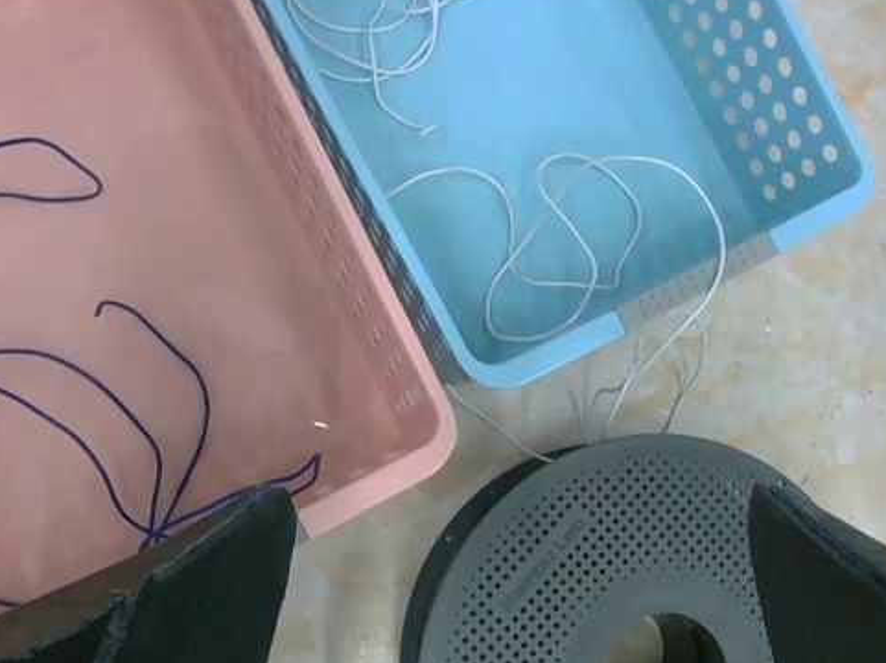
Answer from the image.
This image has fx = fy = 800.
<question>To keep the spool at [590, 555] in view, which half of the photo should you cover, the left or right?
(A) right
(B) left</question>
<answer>(B) left</answer>
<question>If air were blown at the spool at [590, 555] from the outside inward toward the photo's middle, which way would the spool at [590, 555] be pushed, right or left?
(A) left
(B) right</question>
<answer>(A) left</answer>
